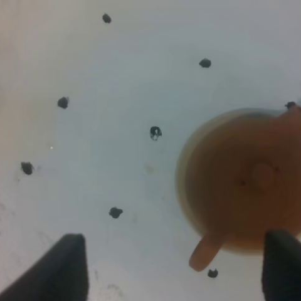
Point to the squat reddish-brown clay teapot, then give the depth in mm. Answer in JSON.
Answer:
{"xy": [252, 182], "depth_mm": 224}

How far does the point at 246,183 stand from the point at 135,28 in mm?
172

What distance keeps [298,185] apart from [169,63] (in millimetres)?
148

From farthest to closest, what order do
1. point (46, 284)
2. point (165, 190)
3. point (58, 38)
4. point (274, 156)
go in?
point (58, 38)
point (165, 190)
point (274, 156)
point (46, 284)

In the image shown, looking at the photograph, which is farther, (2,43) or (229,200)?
(2,43)

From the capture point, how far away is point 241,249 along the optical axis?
28.0cm

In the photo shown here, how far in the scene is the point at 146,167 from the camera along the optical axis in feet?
0.998

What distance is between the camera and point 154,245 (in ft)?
0.966

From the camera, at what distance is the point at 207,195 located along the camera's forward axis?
0.770ft

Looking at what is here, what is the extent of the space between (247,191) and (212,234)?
3.6 cm

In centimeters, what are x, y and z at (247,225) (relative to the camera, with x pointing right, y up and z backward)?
(5.9, -4.6, -22.8)

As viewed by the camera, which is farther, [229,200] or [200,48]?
[200,48]

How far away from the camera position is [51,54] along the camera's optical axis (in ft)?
1.077

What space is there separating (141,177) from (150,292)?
88 millimetres

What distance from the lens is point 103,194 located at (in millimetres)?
305

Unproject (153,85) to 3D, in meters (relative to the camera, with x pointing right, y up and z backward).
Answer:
(0.002, 0.055, -0.315)

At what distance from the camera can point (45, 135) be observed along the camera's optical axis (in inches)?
12.51

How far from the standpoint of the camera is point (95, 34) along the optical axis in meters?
0.327
